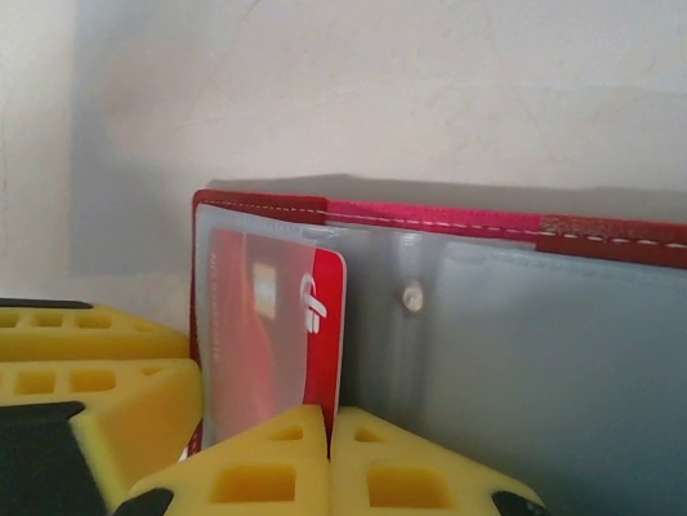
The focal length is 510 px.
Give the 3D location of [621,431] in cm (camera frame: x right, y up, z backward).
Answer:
(3.8, -2.4, -7.1)

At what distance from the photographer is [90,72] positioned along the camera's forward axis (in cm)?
20.4

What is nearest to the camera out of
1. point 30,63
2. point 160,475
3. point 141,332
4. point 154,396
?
point 160,475

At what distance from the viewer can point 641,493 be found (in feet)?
0.228

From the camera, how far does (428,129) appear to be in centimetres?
9.4

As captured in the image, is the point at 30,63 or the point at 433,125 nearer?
the point at 433,125

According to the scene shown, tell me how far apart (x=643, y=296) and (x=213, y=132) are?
0.115 m

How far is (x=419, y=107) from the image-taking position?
95 mm

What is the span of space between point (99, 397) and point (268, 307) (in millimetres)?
41

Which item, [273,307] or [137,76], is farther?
[137,76]

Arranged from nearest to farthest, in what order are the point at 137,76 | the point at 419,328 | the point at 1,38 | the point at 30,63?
the point at 419,328 < the point at 137,76 < the point at 30,63 < the point at 1,38

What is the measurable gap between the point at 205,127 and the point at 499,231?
3.87 inches

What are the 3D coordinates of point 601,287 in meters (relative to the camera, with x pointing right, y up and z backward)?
(0.035, -0.004, -0.071)

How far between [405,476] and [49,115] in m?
0.251

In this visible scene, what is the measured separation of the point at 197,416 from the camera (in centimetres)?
12.9

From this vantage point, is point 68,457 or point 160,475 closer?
point 160,475

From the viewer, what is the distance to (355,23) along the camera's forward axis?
10.5 centimetres

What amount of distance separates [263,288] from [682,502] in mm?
79

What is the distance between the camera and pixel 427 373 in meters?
0.090

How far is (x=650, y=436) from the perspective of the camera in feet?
0.225

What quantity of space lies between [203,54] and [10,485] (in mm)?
117

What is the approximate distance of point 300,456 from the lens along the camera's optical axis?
7.2 cm

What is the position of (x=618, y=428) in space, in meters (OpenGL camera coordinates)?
(0.038, -0.024, -0.071)
